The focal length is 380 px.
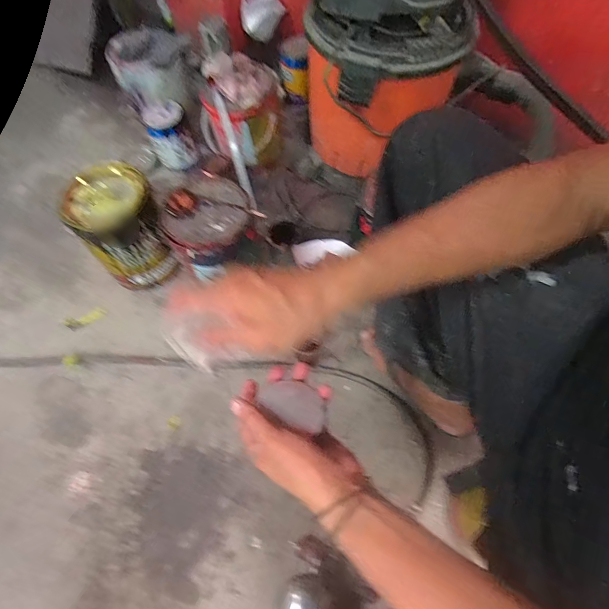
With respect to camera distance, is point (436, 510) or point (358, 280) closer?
point (358, 280)

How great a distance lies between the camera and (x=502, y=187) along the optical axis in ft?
1.04

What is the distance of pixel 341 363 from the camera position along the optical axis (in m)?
0.77

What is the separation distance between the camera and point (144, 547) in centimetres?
62.3

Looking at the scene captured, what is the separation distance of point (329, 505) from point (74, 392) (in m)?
0.64

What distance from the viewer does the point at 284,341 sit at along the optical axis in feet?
1.09

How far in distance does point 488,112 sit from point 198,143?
2.334 ft

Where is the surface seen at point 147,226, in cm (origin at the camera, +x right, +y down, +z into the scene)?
(-29.8, -14.9, 72.6)

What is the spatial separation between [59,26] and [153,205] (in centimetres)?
89.8

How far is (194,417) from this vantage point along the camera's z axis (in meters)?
0.72

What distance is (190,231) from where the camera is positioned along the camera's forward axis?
0.68 m

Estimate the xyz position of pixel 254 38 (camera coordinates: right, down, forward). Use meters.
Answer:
(-0.158, -0.835, 1.201)

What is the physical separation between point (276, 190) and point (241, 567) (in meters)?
0.77

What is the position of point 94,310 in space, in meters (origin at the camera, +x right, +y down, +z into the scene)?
(-0.458, 0.014, 0.833)

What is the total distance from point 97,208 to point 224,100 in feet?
1.17

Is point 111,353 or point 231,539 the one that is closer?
point 231,539

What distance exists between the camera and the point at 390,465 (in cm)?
67.6

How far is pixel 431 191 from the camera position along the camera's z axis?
1.303 ft

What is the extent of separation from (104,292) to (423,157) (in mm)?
744

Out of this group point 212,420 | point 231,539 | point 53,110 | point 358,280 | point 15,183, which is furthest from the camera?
point 53,110

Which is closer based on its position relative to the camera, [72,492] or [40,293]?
[72,492]

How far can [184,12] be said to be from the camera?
1.16 m

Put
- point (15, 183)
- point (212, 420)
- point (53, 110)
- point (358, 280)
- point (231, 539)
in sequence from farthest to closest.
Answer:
point (53, 110) → point (15, 183) → point (212, 420) → point (231, 539) → point (358, 280)
